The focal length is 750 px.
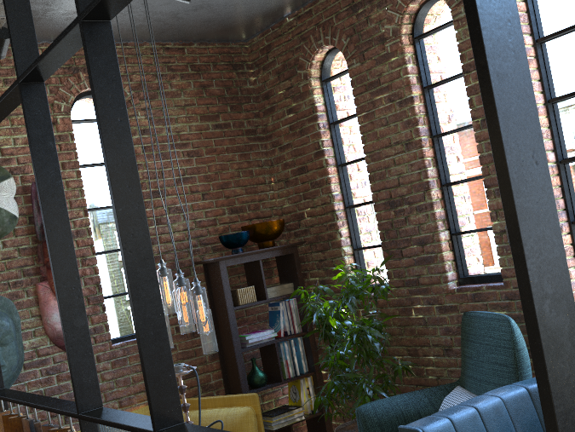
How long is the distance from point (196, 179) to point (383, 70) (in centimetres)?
162

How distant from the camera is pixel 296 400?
5.54 m

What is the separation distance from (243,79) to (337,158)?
108cm

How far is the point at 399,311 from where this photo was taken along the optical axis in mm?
5031

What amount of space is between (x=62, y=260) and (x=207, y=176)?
165 inches

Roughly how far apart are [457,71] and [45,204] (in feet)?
11.7

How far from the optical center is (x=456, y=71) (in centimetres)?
458

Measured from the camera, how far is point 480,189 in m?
4.55

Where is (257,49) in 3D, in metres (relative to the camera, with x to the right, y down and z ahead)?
(-0.24, -1.30, 5.92)

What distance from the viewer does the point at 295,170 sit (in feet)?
18.8

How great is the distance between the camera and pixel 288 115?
5704mm

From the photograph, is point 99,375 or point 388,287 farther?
point 99,375

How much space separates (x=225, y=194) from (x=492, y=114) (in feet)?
16.9

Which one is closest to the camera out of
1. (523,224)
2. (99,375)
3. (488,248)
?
(523,224)

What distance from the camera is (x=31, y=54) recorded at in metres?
1.47

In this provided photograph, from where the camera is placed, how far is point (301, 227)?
226 inches

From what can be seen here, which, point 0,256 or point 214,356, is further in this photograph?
point 214,356

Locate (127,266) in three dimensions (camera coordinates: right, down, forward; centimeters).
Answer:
(-25, 8, 116)

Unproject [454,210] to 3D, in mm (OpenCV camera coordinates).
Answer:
(1036, -36, 4724)

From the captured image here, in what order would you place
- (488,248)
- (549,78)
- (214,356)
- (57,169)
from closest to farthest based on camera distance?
1. (57,169)
2. (549,78)
3. (488,248)
4. (214,356)

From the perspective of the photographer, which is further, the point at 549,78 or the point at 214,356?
the point at 214,356

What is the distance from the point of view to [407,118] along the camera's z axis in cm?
475

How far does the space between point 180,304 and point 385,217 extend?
193 cm
